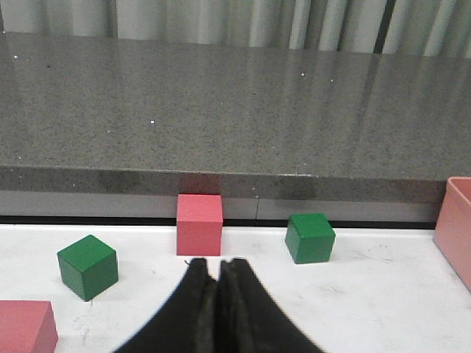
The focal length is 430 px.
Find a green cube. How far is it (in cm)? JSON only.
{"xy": [87, 262], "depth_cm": 49.0}
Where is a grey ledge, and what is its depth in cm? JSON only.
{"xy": [278, 131], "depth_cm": 70.5}
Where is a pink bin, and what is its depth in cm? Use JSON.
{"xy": [470, 227], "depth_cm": 54.7}
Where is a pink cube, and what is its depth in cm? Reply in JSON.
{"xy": [9, 349], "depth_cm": 38.2}
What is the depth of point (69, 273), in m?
0.498
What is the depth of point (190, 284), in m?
0.104
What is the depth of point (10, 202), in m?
0.602
